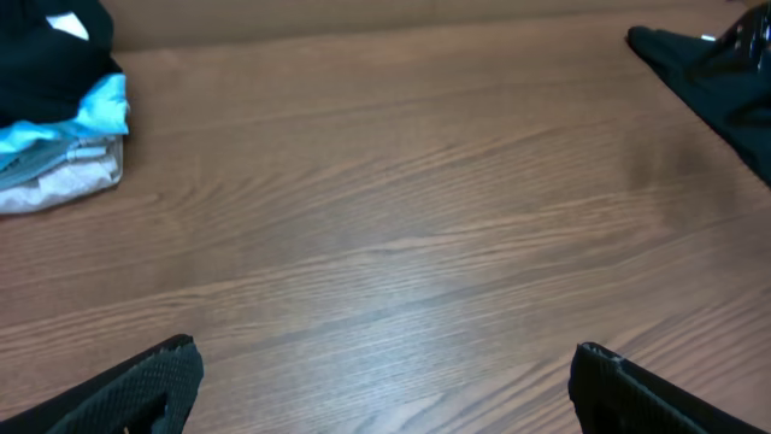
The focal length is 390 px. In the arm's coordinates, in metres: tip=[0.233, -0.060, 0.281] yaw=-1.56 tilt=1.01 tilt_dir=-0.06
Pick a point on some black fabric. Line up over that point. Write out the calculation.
Black fabric: pixel (54, 64)
Spot straight below the gripper: (344, 427)
Gap right in the picture ≈ -0.287 m
Gap up in the picture ≈ 0.280 m
Picture right, in the arm's axes = (cos(yaw), sin(yaw)) = (cos(-1.56), sin(-1.56)) = (0.011, -1.000)
Picture up, in the arm's axes = (-sin(yaw), cos(yaw)) = (1.000, 0.011)
Move = gap right · picture right + gap up · picture up = -0.287 · (0.011, -1.000) + 0.280 · (1.000, 0.011) = (0.277, 0.290) m
Target = tip + move = (0.233, -0.060) + (0.277, 0.290) = (0.510, 0.230) m
Length of the move = √(0.277² + 0.290²) = 0.401 m
Lined up already (within 0.02 m)? 0.401 ≥ 0.02, so no
